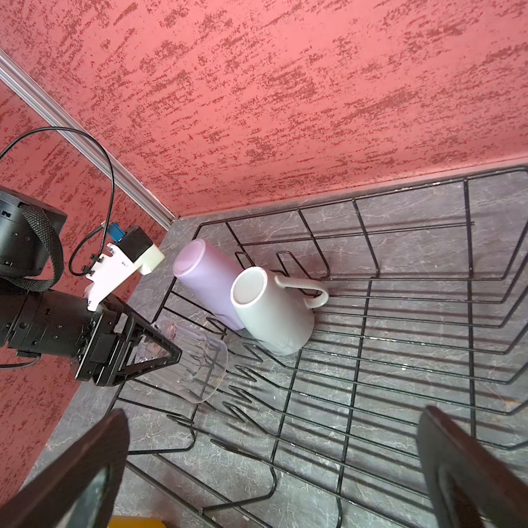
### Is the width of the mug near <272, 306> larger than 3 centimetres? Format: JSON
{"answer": true}

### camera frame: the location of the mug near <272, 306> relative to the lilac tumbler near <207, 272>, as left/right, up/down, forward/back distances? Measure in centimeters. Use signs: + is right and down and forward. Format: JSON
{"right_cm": 8.5, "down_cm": 3.5, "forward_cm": -5.6}

